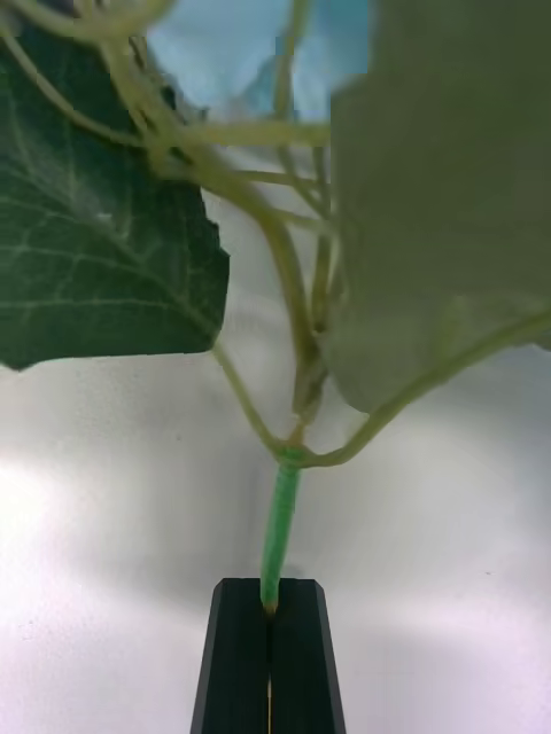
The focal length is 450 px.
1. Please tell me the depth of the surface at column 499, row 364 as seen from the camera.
It's 10 cm away.
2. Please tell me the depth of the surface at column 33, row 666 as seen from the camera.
It's 11 cm away.
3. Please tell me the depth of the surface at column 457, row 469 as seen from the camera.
It's 11 cm away.
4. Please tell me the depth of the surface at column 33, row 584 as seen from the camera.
It's 11 cm away.
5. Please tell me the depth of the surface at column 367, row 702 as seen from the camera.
It's 13 cm away.
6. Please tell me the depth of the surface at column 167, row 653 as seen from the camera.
It's 12 cm away.
